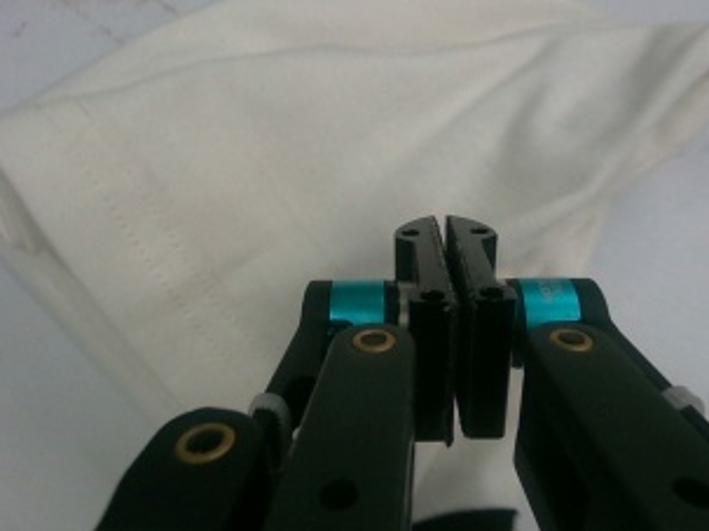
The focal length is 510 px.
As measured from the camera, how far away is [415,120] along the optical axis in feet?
0.496

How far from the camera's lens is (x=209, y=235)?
128mm

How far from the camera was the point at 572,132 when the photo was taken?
0.143 m

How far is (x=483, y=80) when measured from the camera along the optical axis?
0.522ft

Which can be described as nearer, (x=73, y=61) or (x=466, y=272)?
(x=466, y=272)

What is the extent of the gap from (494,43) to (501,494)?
0.456ft

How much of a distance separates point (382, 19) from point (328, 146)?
0.071 metres

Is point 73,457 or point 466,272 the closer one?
point 466,272

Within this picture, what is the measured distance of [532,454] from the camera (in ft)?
0.237

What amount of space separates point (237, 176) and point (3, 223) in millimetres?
70

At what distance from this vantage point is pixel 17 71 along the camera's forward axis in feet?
0.605

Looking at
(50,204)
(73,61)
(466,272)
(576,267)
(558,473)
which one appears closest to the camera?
(558,473)

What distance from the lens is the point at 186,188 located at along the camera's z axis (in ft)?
0.431

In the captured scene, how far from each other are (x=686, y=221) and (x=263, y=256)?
13.5cm

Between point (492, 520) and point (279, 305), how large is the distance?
2.95 inches

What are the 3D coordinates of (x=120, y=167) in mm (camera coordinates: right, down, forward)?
(-57, -24, 129)

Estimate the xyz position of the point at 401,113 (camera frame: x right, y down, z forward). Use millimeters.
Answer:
(14, -46, 152)

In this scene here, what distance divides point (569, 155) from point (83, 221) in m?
0.127

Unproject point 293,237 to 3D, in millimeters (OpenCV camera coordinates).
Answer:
(-15, -7, 133)

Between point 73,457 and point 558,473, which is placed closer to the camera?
point 558,473

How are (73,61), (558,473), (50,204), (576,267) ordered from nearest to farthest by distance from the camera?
1. (558,473)
2. (50,204)
3. (576,267)
4. (73,61)

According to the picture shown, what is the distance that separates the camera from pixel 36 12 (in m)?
0.196

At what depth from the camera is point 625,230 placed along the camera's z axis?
0.158 metres
